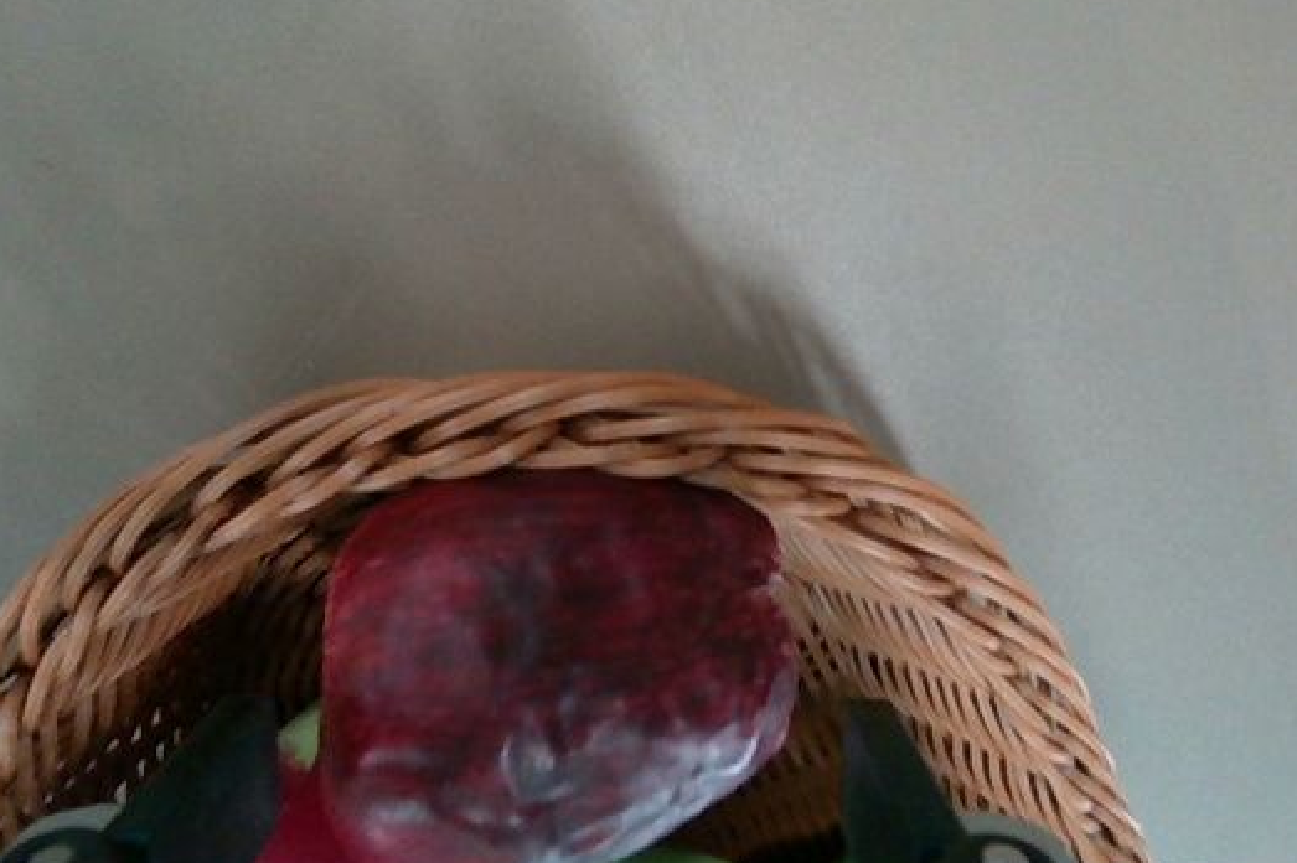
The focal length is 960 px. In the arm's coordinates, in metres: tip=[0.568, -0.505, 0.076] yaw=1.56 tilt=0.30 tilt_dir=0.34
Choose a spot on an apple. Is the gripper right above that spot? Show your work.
Apple: pixel (554, 670)
Going straight down, the gripper lands at: (560, 753)
Gap right in the image ≈ 0.000 m
Gap up in the image ≈ 0.022 m
Image right, in the arm's axes = (cos(yaw), sin(yaw)) = (cos(1.56), sin(1.56)) = (0.011, 1.000)
Image up, in the arm's axes = (-sin(yaw), cos(yaw)) = (-1.000, 0.011)
Move = gap right · image right + gap up · image up = 0.000 · (0.011, 1.000) + 0.022 · (-1.000, 0.011) = (-0.022, 0.000) m
New position = tip + move = (0.568, -0.505) + (-0.022, 0.000) = (0.546, -0.505) m
Length of the move = √((-0.022)² + 0.000²) = 0.022 m
Lined up (within 0.02 m)? 0.022 ≥ 0.02, so no
